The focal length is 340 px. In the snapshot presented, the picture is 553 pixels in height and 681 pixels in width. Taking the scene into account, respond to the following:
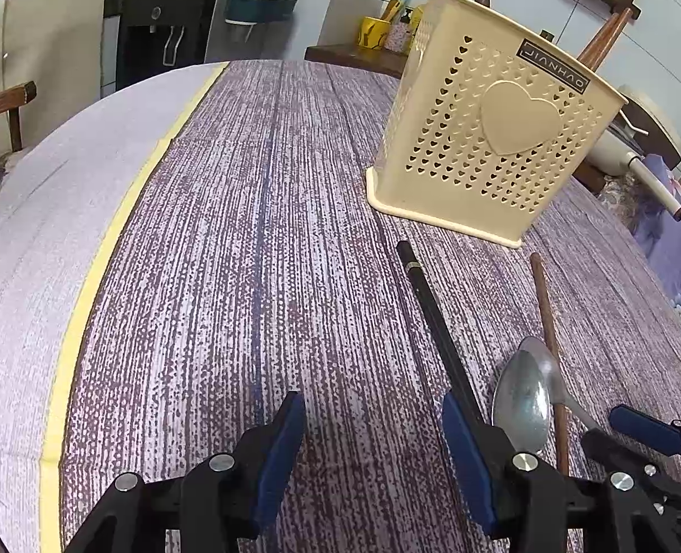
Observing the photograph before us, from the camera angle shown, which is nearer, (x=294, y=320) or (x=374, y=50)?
(x=294, y=320)

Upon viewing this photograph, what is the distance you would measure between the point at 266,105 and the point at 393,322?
0.283 metres

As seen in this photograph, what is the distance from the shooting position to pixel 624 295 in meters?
0.256

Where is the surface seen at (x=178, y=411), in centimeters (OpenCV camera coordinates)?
(-6.4, 5.0, 11.4)

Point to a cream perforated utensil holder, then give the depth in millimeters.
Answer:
(491,154), 194 millimeters

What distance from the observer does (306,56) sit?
71.4cm

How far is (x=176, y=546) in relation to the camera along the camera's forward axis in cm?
7.9

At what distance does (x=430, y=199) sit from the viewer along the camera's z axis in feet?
0.740

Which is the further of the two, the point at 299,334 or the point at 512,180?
the point at 512,180

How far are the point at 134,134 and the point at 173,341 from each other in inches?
8.69

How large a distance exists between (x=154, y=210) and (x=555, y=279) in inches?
11.63

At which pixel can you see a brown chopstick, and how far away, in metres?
(546, 304), 0.207 metres

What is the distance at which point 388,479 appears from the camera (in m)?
0.113

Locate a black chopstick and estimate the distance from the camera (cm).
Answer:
[432,310], 17.5 cm

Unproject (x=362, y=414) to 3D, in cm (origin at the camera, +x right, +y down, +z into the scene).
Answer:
(0.8, 5.6, 13.1)

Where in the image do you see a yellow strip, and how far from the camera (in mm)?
(96, 282), 143 mm

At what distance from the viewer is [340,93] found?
41.6cm

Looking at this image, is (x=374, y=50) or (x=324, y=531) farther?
(x=374, y=50)

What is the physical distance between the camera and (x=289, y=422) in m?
0.094

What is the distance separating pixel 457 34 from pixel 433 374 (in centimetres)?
17.8

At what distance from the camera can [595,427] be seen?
136mm
